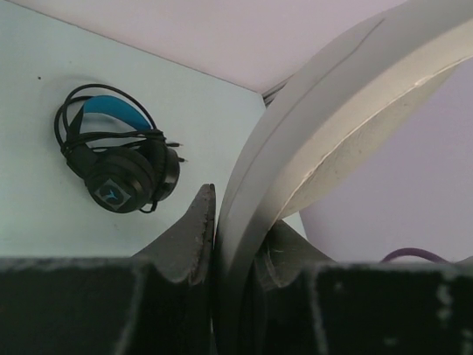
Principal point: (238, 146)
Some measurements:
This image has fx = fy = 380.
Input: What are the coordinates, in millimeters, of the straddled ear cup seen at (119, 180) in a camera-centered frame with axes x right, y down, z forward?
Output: (-168, 48, 528)
